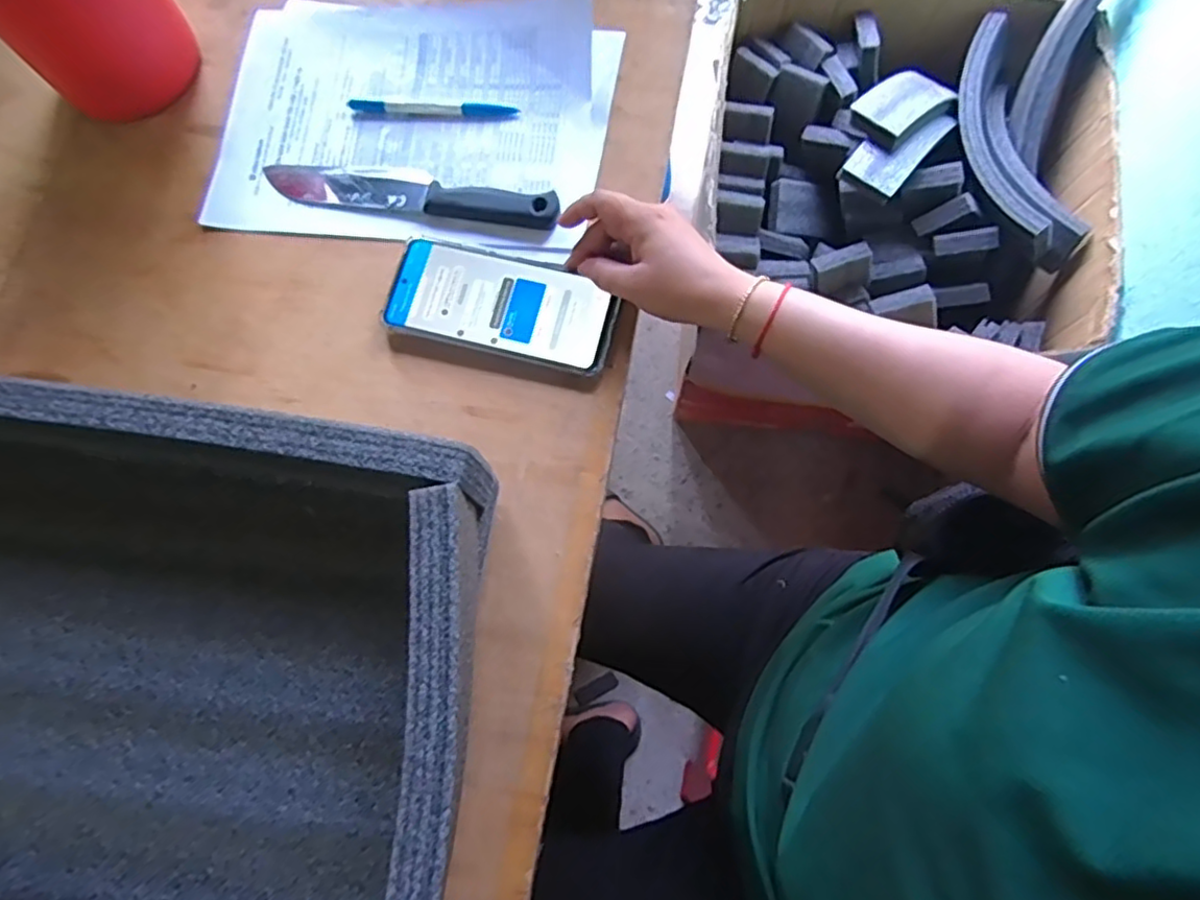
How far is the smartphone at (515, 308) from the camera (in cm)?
48.7
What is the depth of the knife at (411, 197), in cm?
51.5
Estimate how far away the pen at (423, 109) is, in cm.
53.8
